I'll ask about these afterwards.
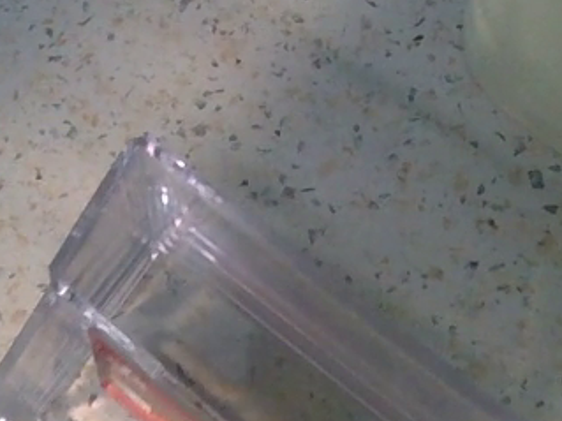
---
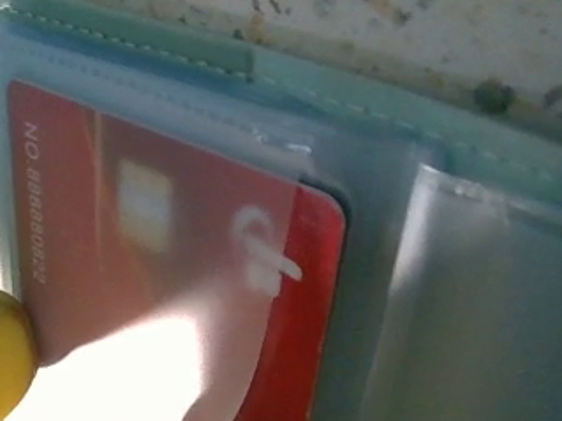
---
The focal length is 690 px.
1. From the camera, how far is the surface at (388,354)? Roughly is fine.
roughly 7cm
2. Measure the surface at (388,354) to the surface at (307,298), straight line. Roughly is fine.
roughly 1cm
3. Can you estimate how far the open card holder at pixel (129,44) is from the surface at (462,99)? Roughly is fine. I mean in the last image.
roughly 5cm
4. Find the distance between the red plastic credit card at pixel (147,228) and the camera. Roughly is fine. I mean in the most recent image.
roughly 9cm
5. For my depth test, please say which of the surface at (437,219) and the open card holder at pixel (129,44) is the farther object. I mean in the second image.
the open card holder at pixel (129,44)
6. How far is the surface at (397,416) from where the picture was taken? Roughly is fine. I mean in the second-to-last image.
roughly 17cm
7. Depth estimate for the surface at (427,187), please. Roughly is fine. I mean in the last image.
roughly 6cm
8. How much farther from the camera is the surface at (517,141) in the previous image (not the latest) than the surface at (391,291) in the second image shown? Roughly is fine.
10cm
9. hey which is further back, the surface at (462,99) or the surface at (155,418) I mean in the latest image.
the surface at (155,418)
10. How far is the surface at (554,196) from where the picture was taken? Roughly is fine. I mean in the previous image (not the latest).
roughly 17cm
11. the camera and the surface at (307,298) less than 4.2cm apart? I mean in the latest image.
no
